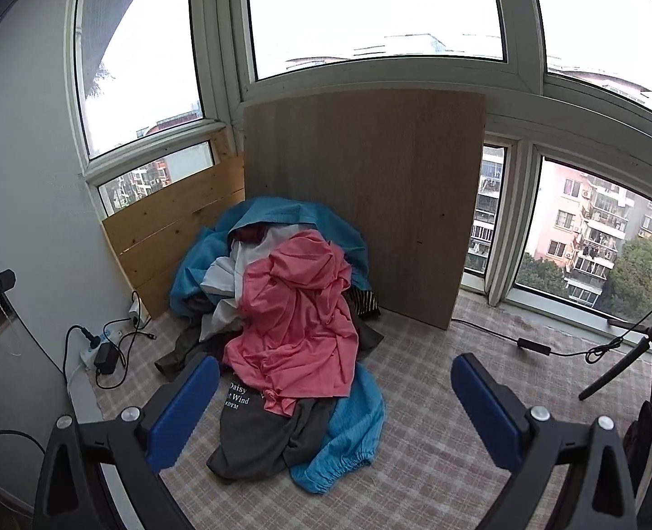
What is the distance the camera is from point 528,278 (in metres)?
0.521

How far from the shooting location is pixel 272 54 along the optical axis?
59.1 centimetres

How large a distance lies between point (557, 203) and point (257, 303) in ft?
2.026

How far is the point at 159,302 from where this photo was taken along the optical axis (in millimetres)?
641

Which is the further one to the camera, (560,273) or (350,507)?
(560,273)

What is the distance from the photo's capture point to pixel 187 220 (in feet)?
2.218

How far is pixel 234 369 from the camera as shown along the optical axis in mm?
436

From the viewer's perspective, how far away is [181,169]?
0.712 m

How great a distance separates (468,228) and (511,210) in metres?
0.119

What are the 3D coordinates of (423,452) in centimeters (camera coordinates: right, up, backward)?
(13.3, -25.8, -30.5)

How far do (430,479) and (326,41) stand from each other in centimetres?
85.3

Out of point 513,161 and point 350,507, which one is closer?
point 350,507

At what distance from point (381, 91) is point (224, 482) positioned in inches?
26.68

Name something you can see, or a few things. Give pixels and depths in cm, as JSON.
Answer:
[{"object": "checked cloth", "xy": [424, 447], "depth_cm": 31.1}]

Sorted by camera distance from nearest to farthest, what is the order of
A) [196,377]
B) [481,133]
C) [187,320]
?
[196,377], [481,133], [187,320]

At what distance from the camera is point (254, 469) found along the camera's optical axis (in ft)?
0.967

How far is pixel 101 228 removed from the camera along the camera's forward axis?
518 millimetres

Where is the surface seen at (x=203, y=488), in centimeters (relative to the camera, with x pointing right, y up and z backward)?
(-18.0, -31.8, -27.7)
